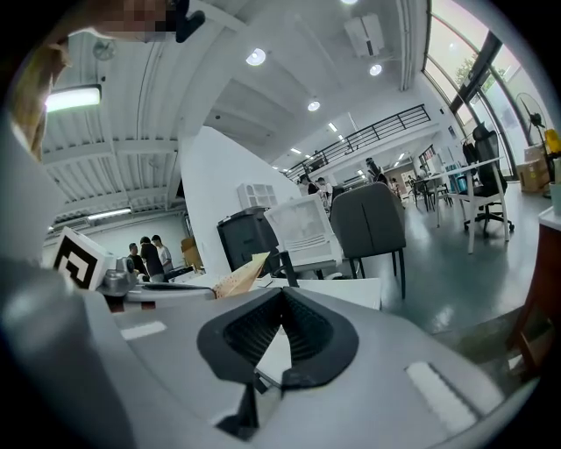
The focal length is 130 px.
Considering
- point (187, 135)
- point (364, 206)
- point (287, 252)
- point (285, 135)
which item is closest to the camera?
point (287, 252)

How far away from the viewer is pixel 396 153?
11.608 feet

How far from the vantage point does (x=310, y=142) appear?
528.2 centimetres

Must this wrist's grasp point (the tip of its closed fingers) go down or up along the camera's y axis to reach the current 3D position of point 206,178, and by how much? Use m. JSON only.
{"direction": "up", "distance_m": 0.593}

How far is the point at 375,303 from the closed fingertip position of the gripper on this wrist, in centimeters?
34.1

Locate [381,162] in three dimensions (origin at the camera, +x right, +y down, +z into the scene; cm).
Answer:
(382.0, -232.5, 421.1)

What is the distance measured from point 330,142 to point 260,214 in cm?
560.5

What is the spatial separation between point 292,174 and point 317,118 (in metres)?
2.657

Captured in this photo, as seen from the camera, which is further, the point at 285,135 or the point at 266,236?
the point at 285,135

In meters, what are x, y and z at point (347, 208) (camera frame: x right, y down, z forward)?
(0.335, -0.073, 0.654)

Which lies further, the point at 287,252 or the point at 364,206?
the point at 364,206

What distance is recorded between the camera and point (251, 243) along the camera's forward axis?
126.6cm

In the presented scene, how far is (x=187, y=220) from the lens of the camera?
100.21 inches

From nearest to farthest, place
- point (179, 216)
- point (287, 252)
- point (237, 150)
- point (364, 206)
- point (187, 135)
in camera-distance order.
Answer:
1. point (287, 252)
2. point (364, 206)
3. point (187, 135)
4. point (237, 150)
5. point (179, 216)

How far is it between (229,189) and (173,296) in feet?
9.001

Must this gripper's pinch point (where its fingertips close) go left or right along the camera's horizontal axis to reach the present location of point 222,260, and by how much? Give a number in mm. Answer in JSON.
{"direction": "left", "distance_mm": 665}

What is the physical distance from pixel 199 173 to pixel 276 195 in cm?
238.5

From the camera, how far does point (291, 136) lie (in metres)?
5.086

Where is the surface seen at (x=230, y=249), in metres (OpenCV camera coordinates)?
(-0.587, 0.298, 1.371)

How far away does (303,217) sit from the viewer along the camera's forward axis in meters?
0.879

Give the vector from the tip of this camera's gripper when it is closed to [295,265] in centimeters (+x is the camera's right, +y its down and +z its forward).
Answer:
(9.4, 25.8, 81.9)

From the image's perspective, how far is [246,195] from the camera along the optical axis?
2.631 m

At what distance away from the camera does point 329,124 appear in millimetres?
4532

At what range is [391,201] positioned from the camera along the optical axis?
0.538 meters

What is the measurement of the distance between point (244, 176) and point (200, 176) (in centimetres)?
166.9

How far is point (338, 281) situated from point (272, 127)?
20.478 ft

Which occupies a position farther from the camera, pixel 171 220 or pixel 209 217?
pixel 171 220
